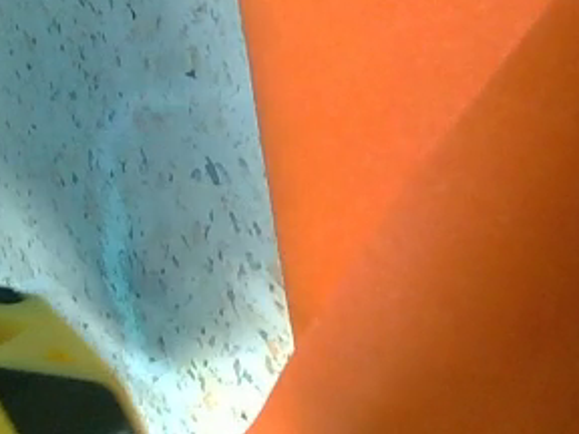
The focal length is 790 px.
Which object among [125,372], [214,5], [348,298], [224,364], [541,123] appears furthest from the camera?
[125,372]

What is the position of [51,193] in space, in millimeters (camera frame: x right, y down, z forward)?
(-59, -5, 212)

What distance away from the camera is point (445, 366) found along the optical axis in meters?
0.08

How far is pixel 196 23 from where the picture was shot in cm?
13.2

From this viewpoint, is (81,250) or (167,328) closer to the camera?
(167,328)

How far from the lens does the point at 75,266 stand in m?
0.21

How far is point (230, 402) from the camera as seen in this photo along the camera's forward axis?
0.15m

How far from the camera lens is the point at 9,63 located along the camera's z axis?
216 mm

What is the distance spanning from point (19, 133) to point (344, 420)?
15.4 centimetres

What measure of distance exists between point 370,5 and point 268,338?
6.4 cm

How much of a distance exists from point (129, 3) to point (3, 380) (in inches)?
2.71

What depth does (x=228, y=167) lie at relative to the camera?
133 mm

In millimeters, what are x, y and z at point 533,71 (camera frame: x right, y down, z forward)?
(21, -13, 69)

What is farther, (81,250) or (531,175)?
(81,250)

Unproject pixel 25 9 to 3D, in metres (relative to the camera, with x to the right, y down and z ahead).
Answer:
(-0.058, -0.046, 0.197)

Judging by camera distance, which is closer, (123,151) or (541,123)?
(541,123)

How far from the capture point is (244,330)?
0.462 feet

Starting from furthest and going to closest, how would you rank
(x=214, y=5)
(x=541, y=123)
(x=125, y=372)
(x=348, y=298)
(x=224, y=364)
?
1. (x=125, y=372)
2. (x=224, y=364)
3. (x=214, y=5)
4. (x=348, y=298)
5. (x=541, y=123)

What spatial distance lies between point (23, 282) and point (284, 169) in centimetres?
16.7

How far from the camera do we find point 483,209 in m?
0.07

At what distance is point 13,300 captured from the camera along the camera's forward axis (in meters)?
0.15

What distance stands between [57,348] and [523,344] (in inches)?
3.30

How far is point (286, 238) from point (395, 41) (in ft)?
0.12
